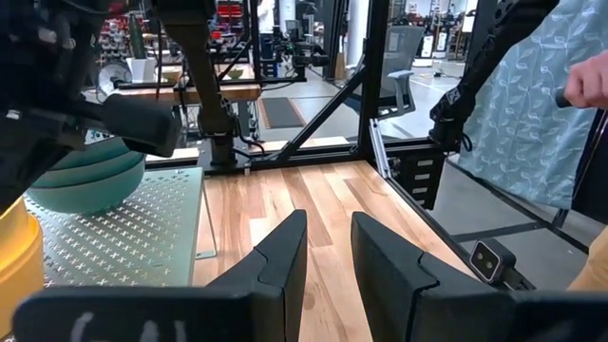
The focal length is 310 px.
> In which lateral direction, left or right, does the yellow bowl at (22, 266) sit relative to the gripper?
left
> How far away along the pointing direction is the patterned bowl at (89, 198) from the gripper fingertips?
17.4 centimetres
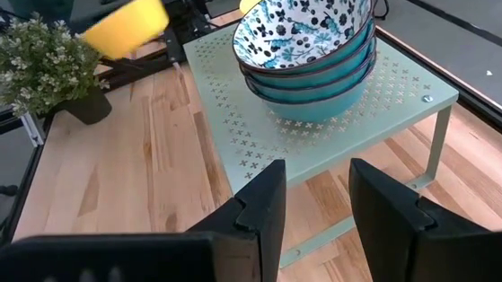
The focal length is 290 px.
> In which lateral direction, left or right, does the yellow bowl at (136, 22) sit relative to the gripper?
left
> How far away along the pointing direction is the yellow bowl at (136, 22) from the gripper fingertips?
35.4 centimetres
